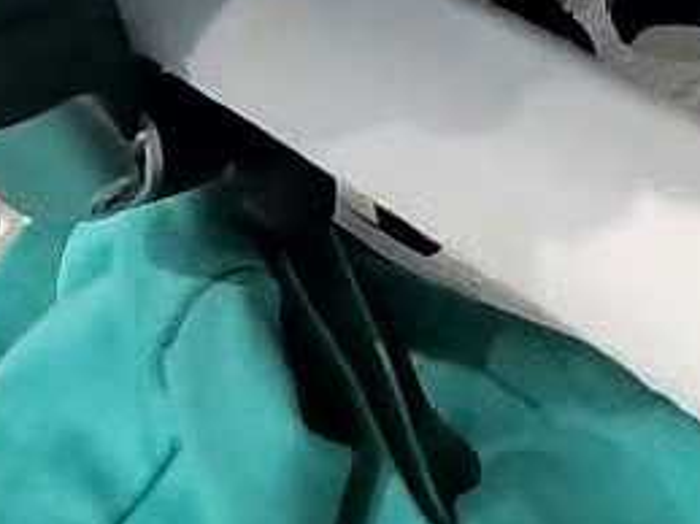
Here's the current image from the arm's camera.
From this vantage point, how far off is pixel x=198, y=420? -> 105 mm
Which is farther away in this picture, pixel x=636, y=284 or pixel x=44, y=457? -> Pixel x=44, y=457
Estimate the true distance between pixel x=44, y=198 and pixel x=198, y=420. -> 31 mm
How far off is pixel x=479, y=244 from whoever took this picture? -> 81 mm
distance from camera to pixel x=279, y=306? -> 109 mm
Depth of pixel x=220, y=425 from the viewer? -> 104 mm
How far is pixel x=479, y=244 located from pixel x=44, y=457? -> 67 mm
